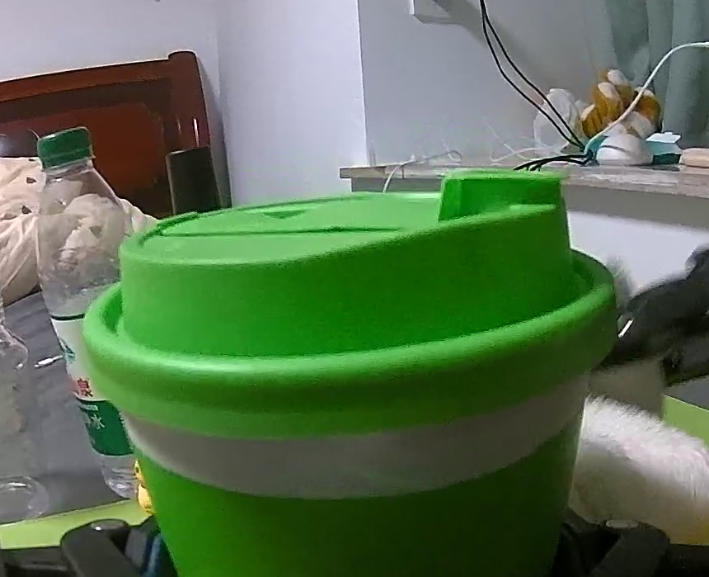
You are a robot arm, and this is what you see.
**Depth reading at point (217, 109)?**
205.1 cm.

**At what distance from the camera does the green lidded cup at (356, 404) appear?**
6.6 cm.

**How far away from the viewer does point (402, 572) sit?**
7.9 cm.

**How far is it from the green lidded cup at (356, 404) over to point (213, 101)?**
214.8 cm.

**Give the depth of point (414, 259) relative to the camera.**
7.0 cm.

**Which of point (432, 424) or point (92, 61) is the shorter distance from the camera?**
Point (432, 424).

**Checking: how far is point (206, 59) from my camera right now?**
200.7 cm.

**Work out how far point (213, 101) is from the camera's viewpoint.**
204.5 cm.

